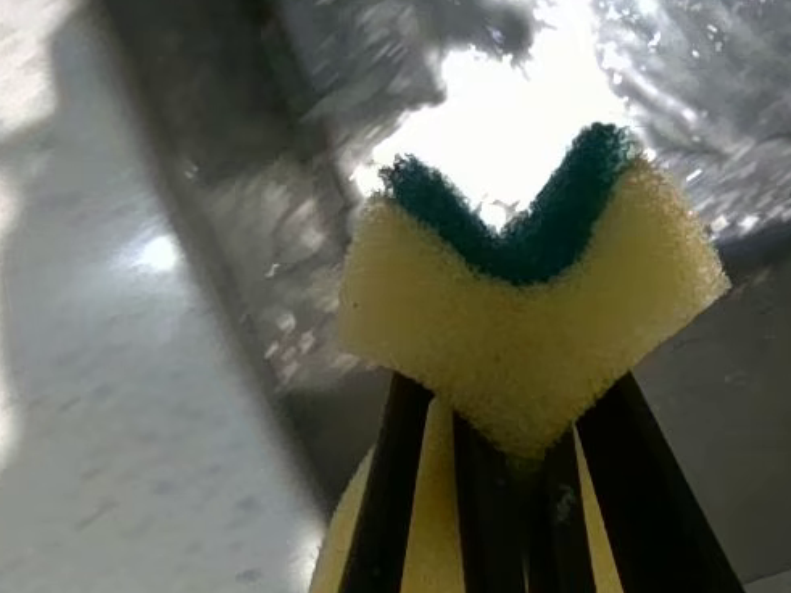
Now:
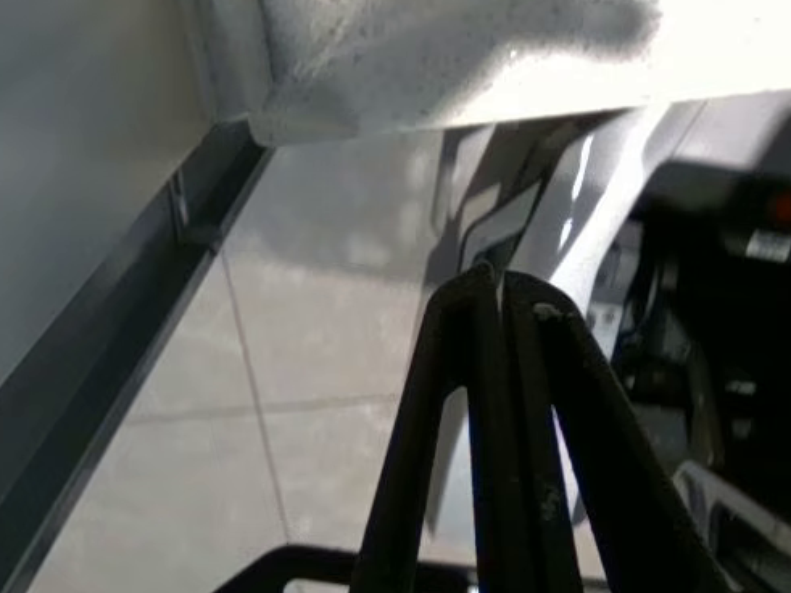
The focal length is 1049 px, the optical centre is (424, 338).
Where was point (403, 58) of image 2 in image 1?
out of view
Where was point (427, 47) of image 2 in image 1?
out of view
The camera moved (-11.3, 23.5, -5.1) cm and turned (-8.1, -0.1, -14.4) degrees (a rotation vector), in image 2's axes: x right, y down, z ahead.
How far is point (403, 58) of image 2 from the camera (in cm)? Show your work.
In image 1: out of view, so can't triangulate
Depth by eye ≈ 38.2 cm
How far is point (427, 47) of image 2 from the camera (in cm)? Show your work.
In image 1: out of view, so can't triangulate
Depth by eye ≈ 38.0 cm
